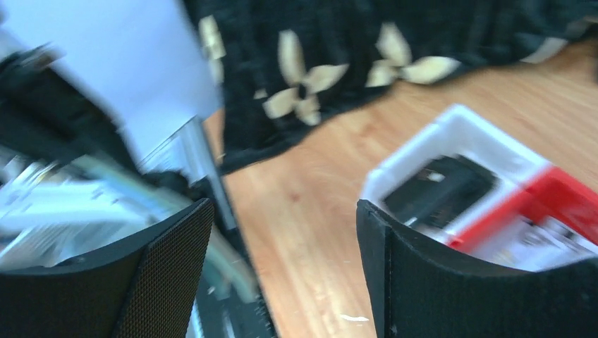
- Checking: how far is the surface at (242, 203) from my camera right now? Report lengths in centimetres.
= 57.4
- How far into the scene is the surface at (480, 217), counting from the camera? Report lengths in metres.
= 0.306
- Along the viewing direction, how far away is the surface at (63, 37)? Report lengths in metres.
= 0.558
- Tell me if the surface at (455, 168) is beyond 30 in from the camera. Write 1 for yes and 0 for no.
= 0
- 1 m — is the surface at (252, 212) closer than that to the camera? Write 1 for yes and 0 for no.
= 1
